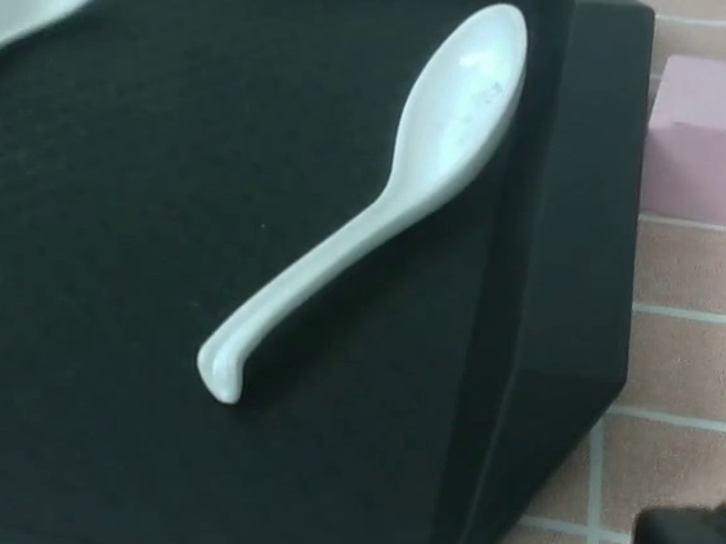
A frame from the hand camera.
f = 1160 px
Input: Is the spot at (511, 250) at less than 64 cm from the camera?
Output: yes
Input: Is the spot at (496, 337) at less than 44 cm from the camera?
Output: yes
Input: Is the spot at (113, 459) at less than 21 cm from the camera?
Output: no
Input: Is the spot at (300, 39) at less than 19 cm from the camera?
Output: no
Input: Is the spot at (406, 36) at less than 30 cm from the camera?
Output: no
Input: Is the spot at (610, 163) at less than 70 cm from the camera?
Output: yes
